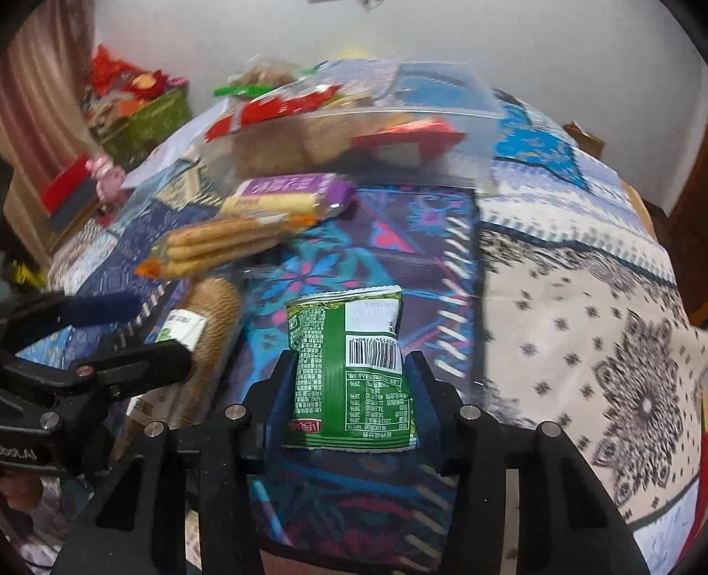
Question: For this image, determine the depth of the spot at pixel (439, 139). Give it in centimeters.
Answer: 17.7cm.

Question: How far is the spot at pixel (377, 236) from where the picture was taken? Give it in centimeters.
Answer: 17.9cm.

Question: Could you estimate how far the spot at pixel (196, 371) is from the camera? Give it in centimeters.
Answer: 10.6cm.

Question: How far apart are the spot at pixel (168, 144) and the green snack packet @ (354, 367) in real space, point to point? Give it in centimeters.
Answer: 103.7cm.

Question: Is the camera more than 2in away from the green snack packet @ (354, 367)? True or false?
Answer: True.

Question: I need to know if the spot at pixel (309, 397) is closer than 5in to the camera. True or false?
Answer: True.

